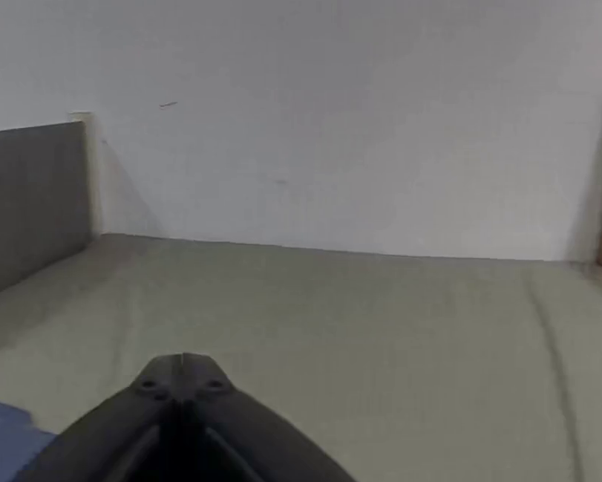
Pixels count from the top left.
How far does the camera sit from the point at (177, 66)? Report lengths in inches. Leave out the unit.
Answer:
41.0
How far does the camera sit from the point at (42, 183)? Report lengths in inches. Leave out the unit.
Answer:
35.4
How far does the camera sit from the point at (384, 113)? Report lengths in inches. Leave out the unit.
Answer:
40.8
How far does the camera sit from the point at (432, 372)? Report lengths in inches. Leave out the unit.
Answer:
25.0
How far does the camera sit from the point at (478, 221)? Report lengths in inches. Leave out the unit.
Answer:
43.1
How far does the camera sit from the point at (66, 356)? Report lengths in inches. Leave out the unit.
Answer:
23.0
